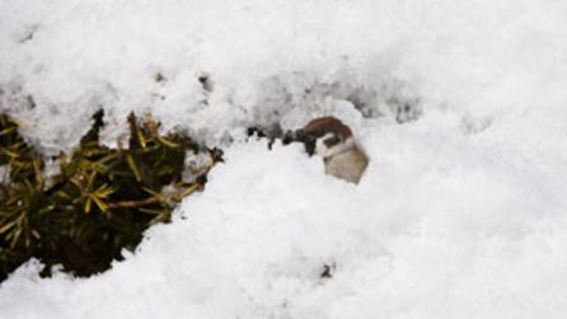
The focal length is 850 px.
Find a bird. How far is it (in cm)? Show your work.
Pixel: (333, 148)
Opposite edges: (308, 123), (362, 174)
Apparent size = sqrt((362 - 308)^2 + (174 - 123)^2) = 74 px
Actual size ≈ 4.2 cm
Depth = focal length * actual size / apparent size = 850 * 4.2 / 74 = 48.2 cm
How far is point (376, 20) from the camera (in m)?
0.52
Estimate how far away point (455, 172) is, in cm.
46.2
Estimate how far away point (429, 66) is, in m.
0.51
